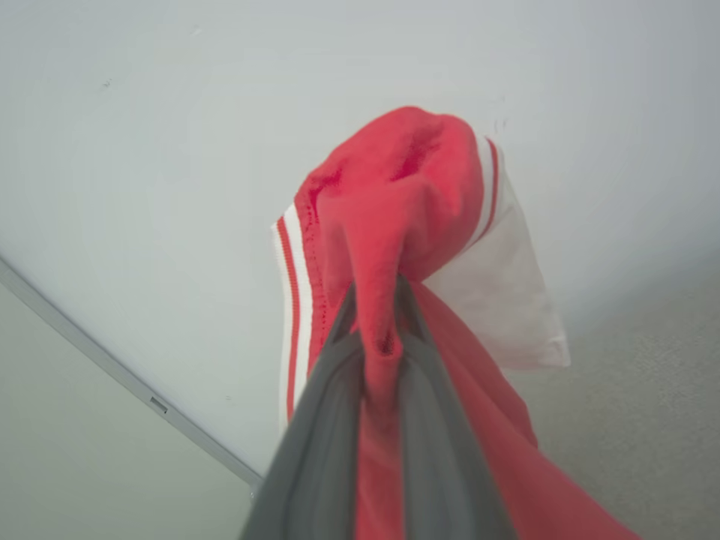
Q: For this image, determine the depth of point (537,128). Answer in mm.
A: Roughly 447 mm.
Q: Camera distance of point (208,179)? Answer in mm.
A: About 522 mm.
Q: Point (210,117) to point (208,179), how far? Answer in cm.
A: Best guess: 8.3 cm.
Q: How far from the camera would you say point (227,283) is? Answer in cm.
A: It's 59.2 cm away.
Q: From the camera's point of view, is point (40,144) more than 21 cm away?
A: yes
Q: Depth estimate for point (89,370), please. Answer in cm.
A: Depth: 57.2 cm.
